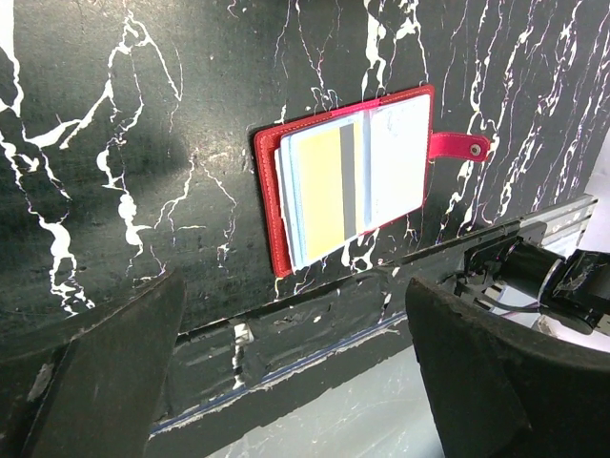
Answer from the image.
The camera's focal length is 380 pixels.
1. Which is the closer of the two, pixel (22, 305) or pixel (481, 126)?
Pixel (22, 305) is closer.
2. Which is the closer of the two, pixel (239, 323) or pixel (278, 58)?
Pixel (278, 58) is closer.
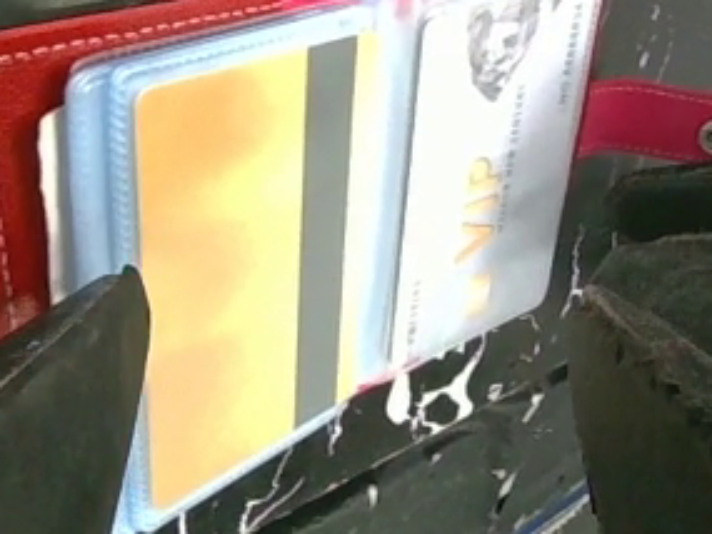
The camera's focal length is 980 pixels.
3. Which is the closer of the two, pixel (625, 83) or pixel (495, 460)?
Pixel (625, 83) is closer.
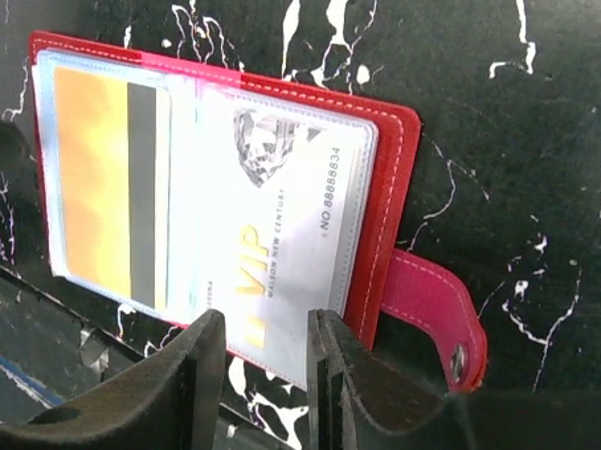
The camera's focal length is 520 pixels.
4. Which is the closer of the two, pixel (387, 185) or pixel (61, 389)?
Pixel (387, 185) is closer.
